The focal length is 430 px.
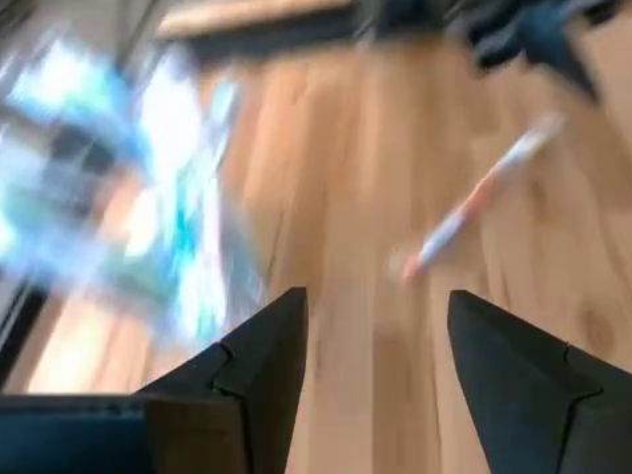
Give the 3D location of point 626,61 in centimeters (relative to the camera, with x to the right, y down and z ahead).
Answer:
(31.9, -18.0, 42.2)

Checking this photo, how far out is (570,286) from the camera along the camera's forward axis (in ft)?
1.003

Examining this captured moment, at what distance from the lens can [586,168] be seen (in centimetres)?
36.1

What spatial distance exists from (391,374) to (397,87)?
1.090 feet

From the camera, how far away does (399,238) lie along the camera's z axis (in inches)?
14.63

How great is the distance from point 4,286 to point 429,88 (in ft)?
1.652

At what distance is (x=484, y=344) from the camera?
0.082 metres

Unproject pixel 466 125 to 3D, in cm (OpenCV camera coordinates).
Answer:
(15.3, -11.2, 42.9)

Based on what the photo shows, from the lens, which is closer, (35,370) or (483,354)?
(483,354)

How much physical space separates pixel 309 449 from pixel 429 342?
0.112m

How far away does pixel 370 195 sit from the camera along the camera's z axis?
0.409 meters

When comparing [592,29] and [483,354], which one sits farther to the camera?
[592,29]

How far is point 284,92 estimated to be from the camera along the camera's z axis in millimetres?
545

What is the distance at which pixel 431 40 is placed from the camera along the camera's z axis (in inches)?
20.92

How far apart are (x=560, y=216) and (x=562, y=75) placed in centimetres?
11.7

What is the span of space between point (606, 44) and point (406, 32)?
229mm

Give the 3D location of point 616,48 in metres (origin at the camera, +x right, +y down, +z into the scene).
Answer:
(0.319, -0.200, 0.436)

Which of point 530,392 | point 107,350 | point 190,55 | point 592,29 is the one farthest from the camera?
point 190,55

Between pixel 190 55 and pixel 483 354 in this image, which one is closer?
pixel 483 354

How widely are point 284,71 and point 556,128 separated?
1.128ft

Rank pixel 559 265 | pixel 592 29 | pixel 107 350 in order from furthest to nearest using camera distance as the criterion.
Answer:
pixel 592 29
pixel 107 350
pixel 559 265

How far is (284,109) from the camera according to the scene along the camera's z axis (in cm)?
52.2

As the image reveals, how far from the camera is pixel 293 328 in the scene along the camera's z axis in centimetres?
8.5
